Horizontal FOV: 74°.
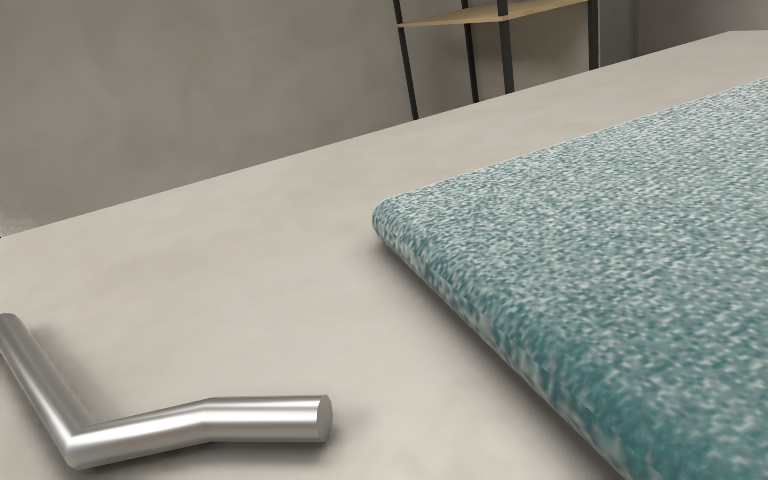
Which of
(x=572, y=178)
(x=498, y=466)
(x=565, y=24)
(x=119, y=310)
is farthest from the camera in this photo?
(x=565, y=24)

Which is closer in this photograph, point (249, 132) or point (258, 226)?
point (258, 226)

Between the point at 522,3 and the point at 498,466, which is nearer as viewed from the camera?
the point at 498,466

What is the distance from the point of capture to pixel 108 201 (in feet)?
10.320

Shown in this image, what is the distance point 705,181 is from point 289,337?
0.344 m

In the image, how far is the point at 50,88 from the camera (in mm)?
2846

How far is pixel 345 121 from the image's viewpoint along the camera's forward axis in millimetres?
3493

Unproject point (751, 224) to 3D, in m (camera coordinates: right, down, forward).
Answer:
(0.236, -0.010, 0.329)

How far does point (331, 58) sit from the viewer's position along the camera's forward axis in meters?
3.319

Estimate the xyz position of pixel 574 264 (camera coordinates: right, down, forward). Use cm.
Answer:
(12.1, 1.6, 32.7)

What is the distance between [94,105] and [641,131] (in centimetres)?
316.2

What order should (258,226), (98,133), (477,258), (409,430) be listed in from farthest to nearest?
(98,133) > (258,226) > (477,258) > (409,430)

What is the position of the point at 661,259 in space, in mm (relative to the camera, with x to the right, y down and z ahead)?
(169, 12, 313)

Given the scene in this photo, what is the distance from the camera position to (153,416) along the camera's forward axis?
303mm

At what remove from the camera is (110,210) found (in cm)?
81.8

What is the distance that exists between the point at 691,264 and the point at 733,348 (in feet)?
0.254

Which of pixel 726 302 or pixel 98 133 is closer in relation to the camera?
pixel 726 302

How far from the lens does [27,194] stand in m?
2.982

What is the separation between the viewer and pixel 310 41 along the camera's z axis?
3239 millimetres

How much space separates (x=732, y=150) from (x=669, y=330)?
10.72 inches

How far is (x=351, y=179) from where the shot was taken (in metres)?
0.721

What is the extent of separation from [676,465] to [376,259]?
32.0cm

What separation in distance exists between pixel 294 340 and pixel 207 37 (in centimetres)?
308.8
